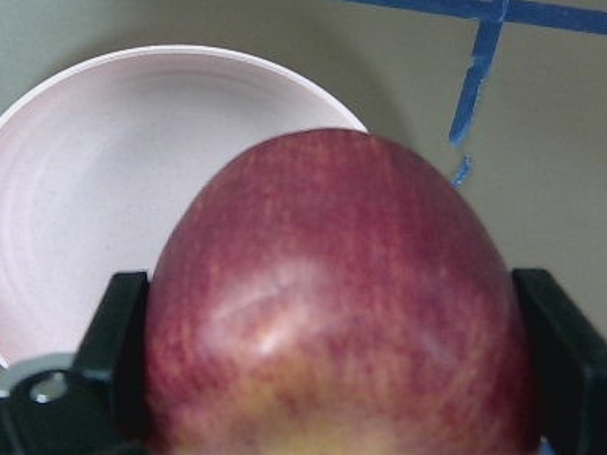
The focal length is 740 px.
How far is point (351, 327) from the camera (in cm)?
11.4
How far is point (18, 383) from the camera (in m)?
0.106
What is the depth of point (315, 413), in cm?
11.2
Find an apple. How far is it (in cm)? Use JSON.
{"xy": [337, 354], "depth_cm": 11.3}
